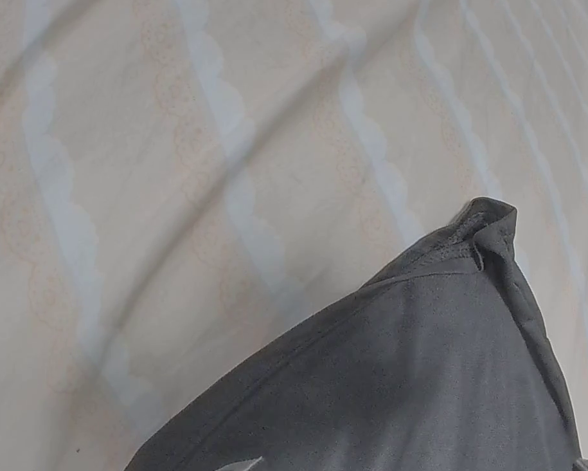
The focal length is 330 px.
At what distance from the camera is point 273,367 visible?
140mm

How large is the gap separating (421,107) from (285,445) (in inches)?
7.86

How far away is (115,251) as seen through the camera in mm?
133

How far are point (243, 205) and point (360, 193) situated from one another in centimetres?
5.9

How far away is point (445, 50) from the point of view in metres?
0.211

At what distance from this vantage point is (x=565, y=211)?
8.82 inches

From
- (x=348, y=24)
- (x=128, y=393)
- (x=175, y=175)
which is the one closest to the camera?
(x=128, y=393)

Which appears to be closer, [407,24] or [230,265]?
[230,265]

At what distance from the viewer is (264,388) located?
0.138m

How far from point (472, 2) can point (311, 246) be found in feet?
0.835

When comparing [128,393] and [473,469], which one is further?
[473,469]

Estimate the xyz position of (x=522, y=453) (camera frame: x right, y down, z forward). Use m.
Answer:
(0.148, 0.148, 0.158)

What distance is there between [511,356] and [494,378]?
0.021 m

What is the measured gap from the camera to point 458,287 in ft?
0.574

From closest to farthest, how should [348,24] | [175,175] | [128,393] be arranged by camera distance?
[128,393] < [175,175] < [348,24]

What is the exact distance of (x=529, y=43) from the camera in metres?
0.256

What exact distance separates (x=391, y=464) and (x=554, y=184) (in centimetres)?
25.2

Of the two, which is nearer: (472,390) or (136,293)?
(136,293)

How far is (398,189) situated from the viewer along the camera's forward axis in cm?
17.7

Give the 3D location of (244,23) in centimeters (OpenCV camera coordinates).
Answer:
(-3.1, -10.6, 16.6)

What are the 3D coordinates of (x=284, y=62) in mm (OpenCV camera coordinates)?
(-9, -86, 169)

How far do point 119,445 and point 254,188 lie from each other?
120 millimetres

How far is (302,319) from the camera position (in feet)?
0.494
